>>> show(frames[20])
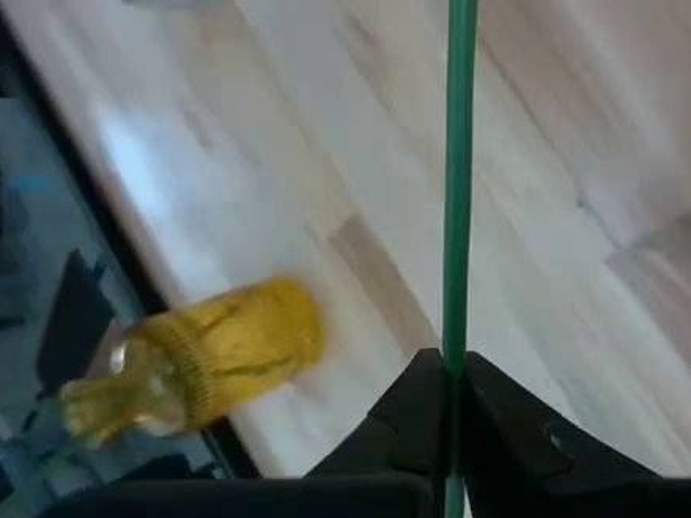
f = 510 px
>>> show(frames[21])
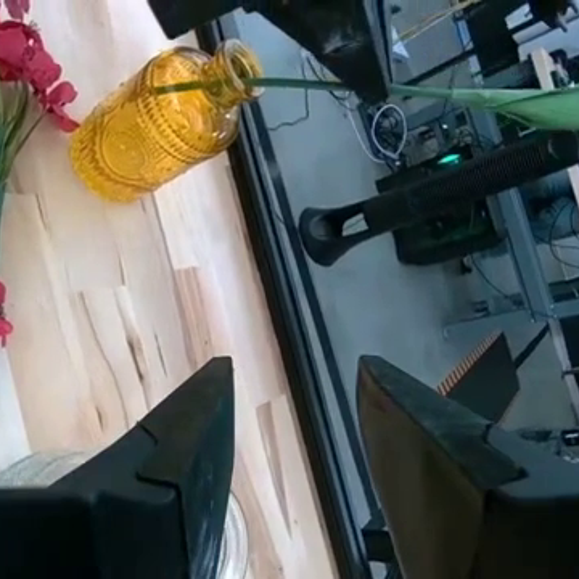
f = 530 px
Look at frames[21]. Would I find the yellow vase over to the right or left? left
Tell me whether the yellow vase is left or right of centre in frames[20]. left
